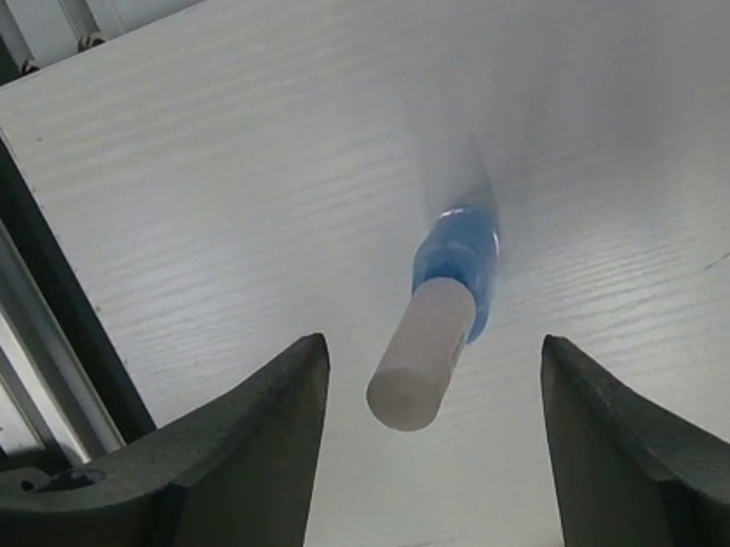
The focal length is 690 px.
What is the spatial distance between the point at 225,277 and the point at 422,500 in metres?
0.11

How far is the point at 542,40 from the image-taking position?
0.18 metres

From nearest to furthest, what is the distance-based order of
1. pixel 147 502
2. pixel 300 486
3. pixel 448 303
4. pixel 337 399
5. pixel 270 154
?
pixel 147 502 < pixel 300 486 < pixel 448 303 < pixel 270 154 < pixel 337 399

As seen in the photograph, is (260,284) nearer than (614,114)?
No

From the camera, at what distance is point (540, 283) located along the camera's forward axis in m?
0.21

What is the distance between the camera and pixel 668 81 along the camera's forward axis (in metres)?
0.18

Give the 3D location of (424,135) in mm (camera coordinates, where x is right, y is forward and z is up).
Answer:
(18, 203, 41)

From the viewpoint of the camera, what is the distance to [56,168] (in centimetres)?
24.5

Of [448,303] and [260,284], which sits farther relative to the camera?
[260,284]

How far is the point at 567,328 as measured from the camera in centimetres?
21.1

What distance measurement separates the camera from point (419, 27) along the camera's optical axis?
0.19m

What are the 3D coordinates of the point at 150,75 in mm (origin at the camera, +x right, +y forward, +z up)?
(-67, 223, 62)

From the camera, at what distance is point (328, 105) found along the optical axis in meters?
0.21

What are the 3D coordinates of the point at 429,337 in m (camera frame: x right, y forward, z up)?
(0.014, 0.143, -0.013)

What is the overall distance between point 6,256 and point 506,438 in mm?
202

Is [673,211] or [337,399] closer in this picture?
[673,211]

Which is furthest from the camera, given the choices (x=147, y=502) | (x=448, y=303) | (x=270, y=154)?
(x=270, y=154)

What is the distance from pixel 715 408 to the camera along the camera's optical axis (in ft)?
0.68

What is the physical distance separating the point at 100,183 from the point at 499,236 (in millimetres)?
138

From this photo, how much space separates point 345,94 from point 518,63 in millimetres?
52

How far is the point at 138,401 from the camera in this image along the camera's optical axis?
0.932ft

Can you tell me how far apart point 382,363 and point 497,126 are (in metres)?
0.09

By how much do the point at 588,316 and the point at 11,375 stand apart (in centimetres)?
22.8
